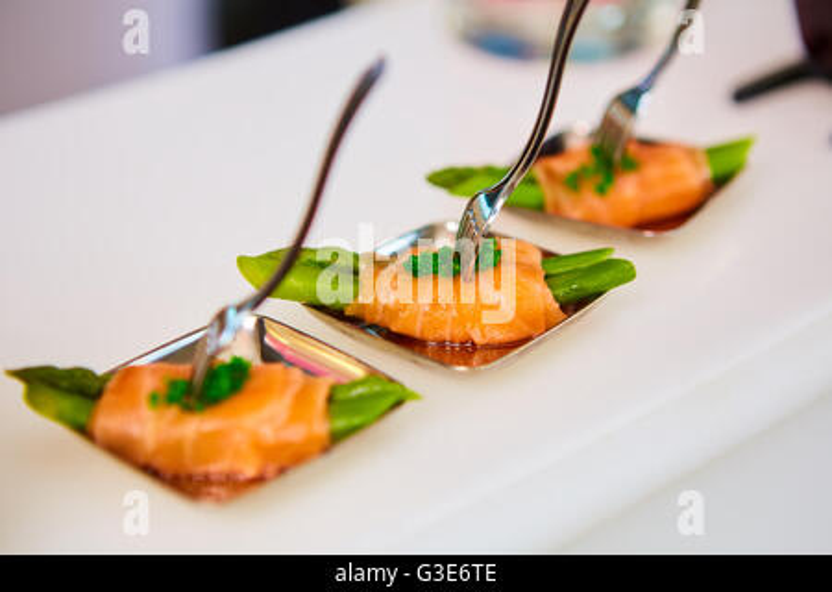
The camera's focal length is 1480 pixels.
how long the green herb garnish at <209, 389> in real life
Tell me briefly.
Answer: Roughly 0.028 m at its longest.
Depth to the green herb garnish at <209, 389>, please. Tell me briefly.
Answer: Around 0.387 m.
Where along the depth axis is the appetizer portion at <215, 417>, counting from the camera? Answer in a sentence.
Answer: I'd say 0.381 m.
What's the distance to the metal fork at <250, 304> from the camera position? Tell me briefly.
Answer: Looks like 0.384 m.
